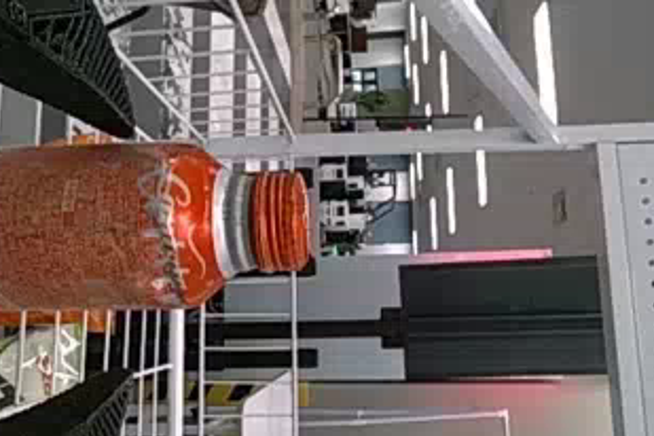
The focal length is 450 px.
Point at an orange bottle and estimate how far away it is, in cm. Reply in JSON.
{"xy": [89, 225], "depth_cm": 15.2}
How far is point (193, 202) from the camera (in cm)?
15.6
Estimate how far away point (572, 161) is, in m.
3.230
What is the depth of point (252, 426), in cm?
106.6
